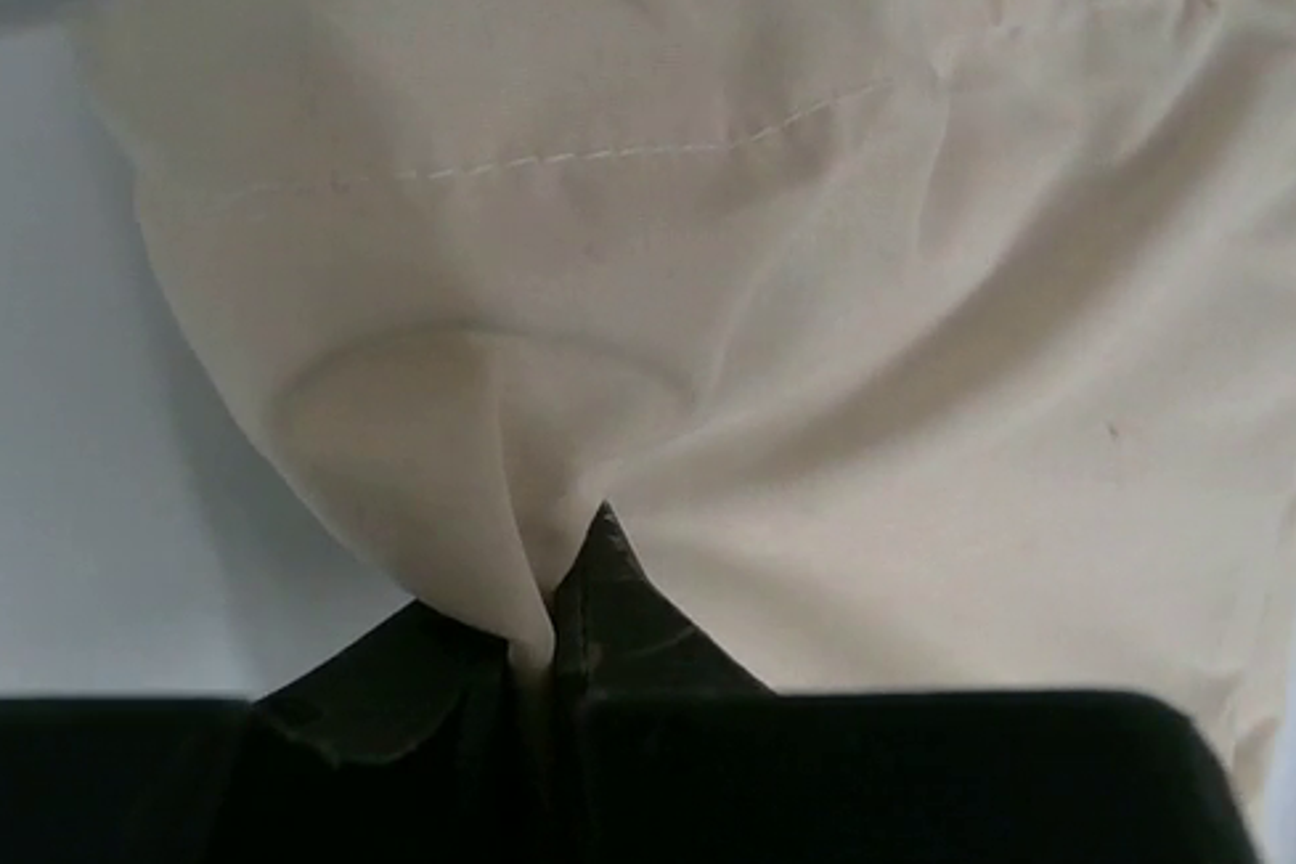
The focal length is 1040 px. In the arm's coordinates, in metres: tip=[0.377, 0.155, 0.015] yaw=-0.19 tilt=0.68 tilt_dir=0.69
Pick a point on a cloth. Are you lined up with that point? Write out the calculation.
Cloth: at (905, 245)
Going straight down, the gripper lands at: (549, 496)
Gap right in the picture ~ 0.063 m
Gap up in the picture ~ 0.032 m
Picture right, in the arm's axes = (cos(yaw), sin(yaw)) = (cos(-0.19), sin(-0.19)) = (0.982, -0.189)
Picture up, in the arm's axes = (-sin(yaw), cos(yaw)) = (0.189, 0.982)
Move = gap right * picture right + gap up * picture up = 0.063 * (0.982, -0.189) + 0.032 * (0.189, 0.982) = (0.068, 0.020) m
Target = tip + move = (0.377, 0.155) + (0.068, 0.020) = (0.445, 0.175) m
Length of the move = sqrt(0.068**2 + 0.020**2) = 0.071 m
Lined up (within 0.02 m)? 0.071 >= 0.02, so no
